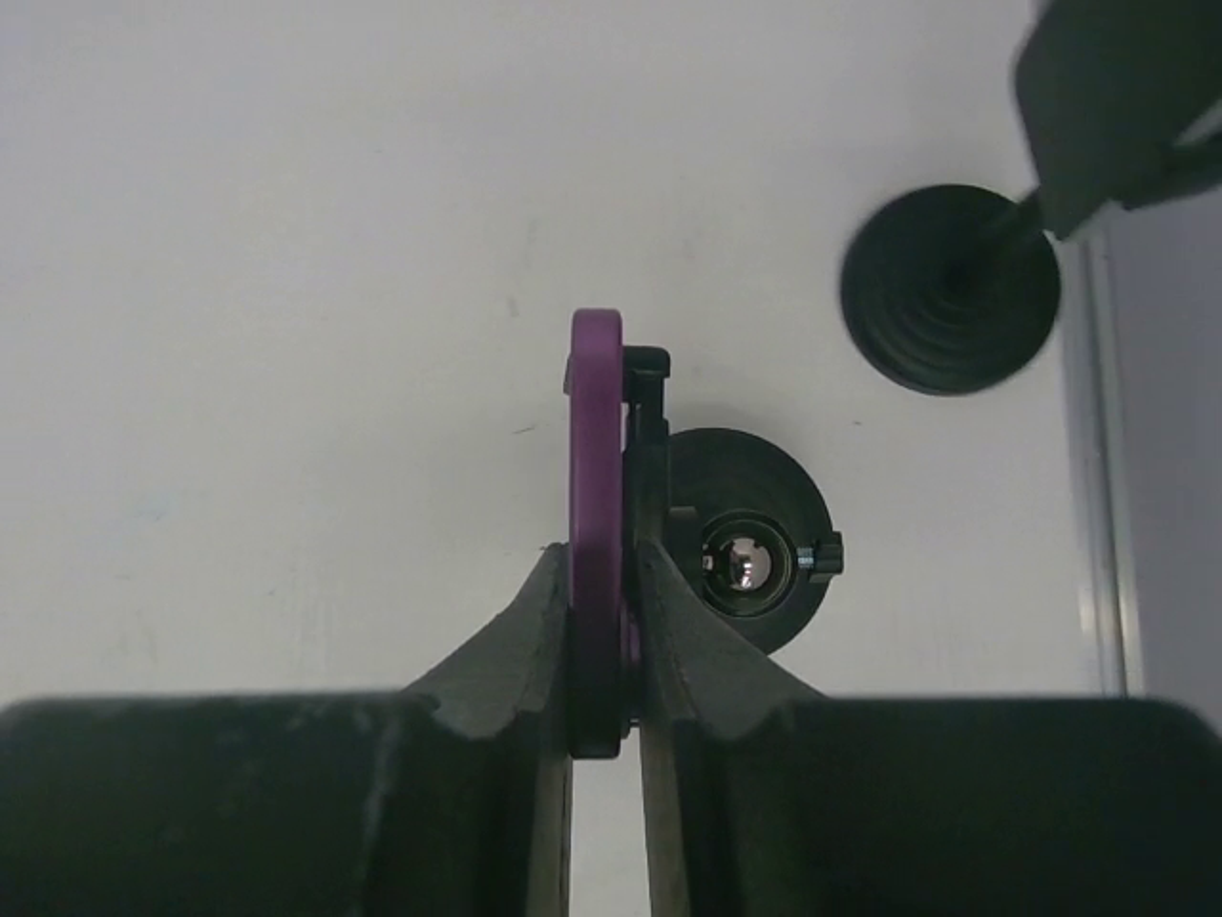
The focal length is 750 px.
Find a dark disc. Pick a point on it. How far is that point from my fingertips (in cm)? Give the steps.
Where the fingertips would meet: at (606, 556), depth ≈ 14.9 cm
Dark disc: at (936, 342), depth ≈ 38.3 cm
Forward = object depth - fingertip depth = 38.3 - 14.9 = 23.4 cm
Right of the fingertips ≈ 16.9 cm
Down from the fingertips ≈ -8.2 cm
Total distance = sqrt(forward^2 + right^2 + down^2) = sqrt(23.4^2 + 16.9^2 + (-8.2)^2) = 30.0 cm
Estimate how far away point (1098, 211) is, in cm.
22.4
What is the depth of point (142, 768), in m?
0.032
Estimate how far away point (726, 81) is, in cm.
41.8
